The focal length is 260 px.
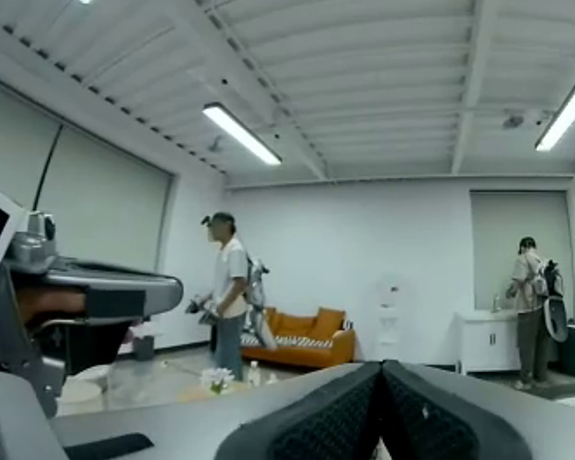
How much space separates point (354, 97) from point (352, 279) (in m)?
2.234

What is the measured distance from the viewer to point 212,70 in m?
2.223

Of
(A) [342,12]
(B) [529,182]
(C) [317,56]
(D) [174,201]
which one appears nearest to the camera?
(A) [342,12]

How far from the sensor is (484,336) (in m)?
2.098

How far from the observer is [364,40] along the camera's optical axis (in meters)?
1.612

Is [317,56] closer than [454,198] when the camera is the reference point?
Yes

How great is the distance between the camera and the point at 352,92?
218.4 centimetres

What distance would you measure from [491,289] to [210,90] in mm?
3891

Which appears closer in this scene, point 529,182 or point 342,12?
point 342,12

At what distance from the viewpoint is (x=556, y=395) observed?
419 mm

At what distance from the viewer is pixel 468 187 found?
286.8cm

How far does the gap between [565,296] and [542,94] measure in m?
2.602

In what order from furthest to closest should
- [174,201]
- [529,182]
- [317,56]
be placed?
1. [174,201]
2. [529,182]
3. [317,56]

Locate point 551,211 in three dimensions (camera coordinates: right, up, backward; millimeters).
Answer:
(3424, 282, -2300)

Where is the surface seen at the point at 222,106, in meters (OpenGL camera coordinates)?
(-0.595, 1.036, -2.232)

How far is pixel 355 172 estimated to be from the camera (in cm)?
352.7

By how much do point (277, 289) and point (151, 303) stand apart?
3795 millimetres

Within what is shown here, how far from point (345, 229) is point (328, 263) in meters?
0.539

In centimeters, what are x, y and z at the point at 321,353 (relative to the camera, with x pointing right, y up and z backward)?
(31.3, -138.0, -278.0)

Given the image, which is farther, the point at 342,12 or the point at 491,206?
the point at 491,206

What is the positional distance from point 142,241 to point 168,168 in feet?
3.370

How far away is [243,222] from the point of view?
14.564ft

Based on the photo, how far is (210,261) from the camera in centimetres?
436.1
